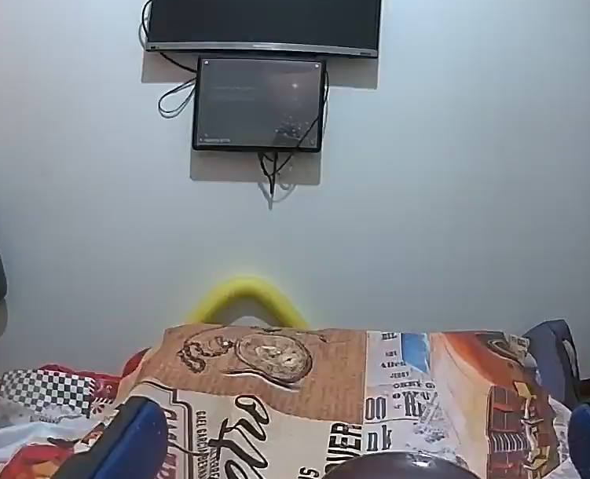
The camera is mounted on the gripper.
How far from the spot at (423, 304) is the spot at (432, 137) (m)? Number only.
0.58
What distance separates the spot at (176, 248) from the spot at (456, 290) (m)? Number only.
0.97
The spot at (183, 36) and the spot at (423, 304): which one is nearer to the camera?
spot at (183, 36)
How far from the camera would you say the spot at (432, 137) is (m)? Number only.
1.54
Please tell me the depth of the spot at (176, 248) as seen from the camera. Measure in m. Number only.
1.53
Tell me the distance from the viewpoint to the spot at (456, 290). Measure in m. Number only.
1.63
